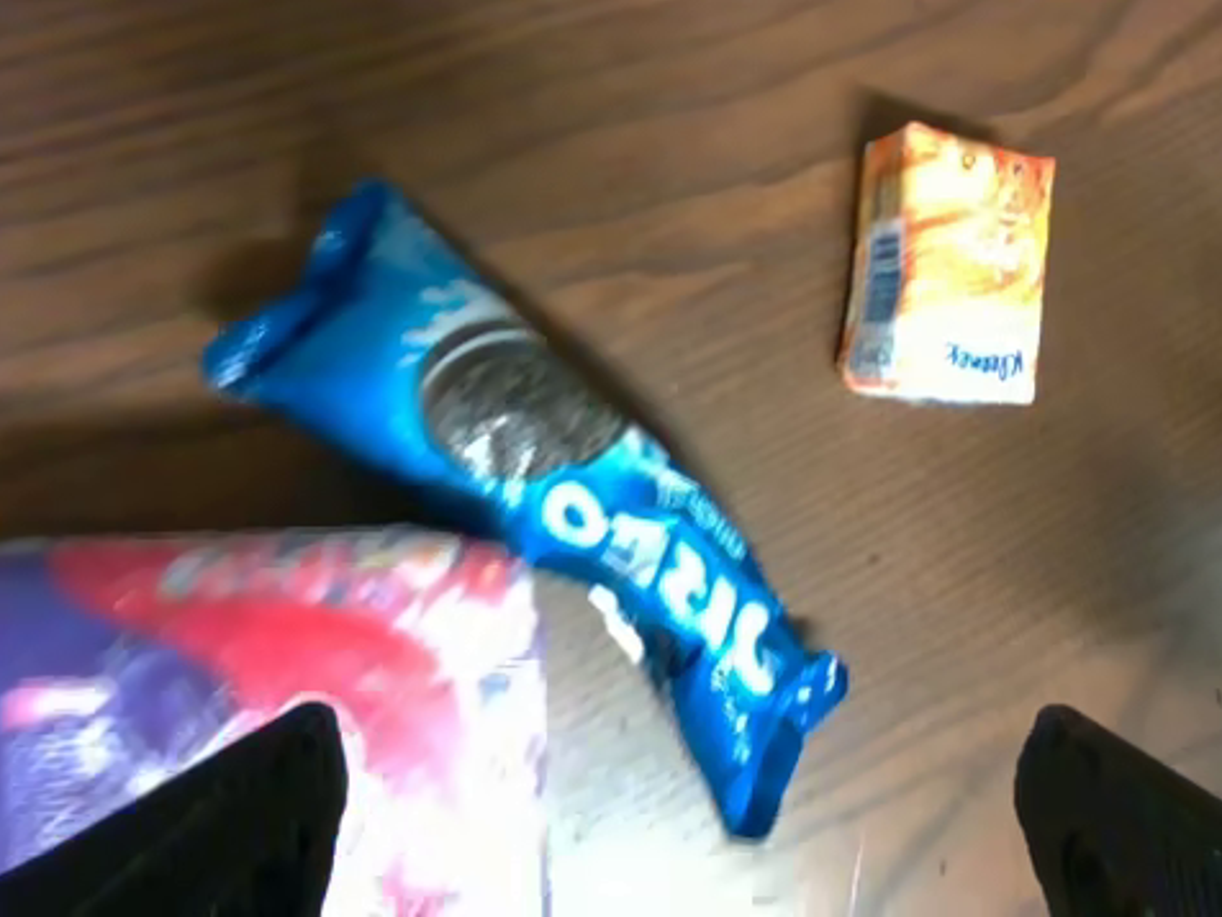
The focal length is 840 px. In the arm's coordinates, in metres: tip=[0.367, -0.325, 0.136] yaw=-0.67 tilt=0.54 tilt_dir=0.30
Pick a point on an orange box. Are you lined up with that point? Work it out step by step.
Orange box: at (940, 335)
Going straight down, the gripper lands at: (539, 608)
Offset right in the image: about 0.109 m
Offset up in the image: about 0.065 m
Image right, in the arm's axes = (cos(yaw), sin(yaw)) = (cos(-0.67), sin(-0.67)) = (0.784, -0.621)
Image up, in the arm's axes = (-sin(yaw), cos(yaw)) = (0.621, 0.784)
Move = offset right * image right + offset up * image up = 0.109 * (0.784, -0.621) + 0.065 * (0.621, 0.784) = (0.126, -0.017) m
Target = tip + move = (0.367, -0.325) + (0.126, -0.017) = (0.493, -0.342) m
Length of the move = sqrt(0.126^2 + (-0.017)^2) = 0.127 m
Lined up (within 0.02 m)? 0.127 >= 0.02, so no
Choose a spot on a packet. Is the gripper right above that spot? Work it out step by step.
Packet: at (394, 355)
Going straight down, the gripper lands at: (539, 608)
Offset right in the image: about -0.029 m
Offset up in the image: about 0.053 m
Image right, in the arm's axes = (cos(yaw), sin(yaw)) = (cos(-0.67), sin(-0.67)) = (0.784, -0.621)
Image up, in the arm's axes = (-sin(yaw), cos(yaw)) = (0.621, 0.784)
Move = offset right * image right + offset up * image up = -0.029 * (0.784, -0.621) + 0.053 * (0.621, 0.784) = (0.010, 0.060) m
Target = tip + move = (0.367, -0.325) + (0.010, 0.060) = (0.377, -0.265) m
Length of the move = sqrt(0.010^2 + 0.060^2) = 0.061 m
Lined up (within 0.02 m)? 0.061 >= 0.02, so no
